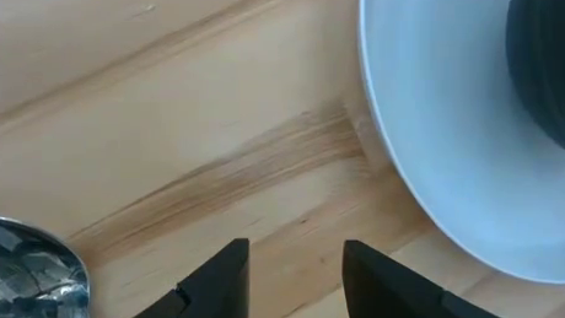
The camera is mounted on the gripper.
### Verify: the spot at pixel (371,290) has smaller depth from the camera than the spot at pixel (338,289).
Yes

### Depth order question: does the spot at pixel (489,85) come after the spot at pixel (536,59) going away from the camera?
Yes

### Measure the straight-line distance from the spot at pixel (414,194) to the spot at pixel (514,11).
96 mm

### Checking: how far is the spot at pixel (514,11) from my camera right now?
193 mm

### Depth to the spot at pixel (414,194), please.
190 mm

